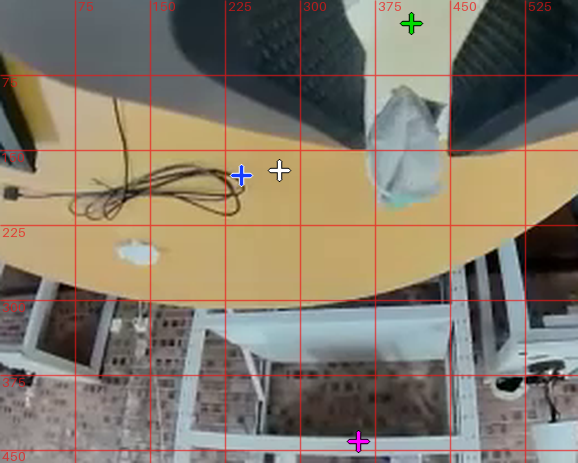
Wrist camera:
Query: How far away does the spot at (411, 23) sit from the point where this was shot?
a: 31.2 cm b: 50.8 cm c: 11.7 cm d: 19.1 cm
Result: d
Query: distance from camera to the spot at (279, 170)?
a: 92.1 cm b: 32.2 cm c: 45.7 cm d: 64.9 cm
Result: b
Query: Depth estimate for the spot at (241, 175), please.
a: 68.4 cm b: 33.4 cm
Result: b
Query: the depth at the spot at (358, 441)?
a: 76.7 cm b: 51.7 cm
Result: a
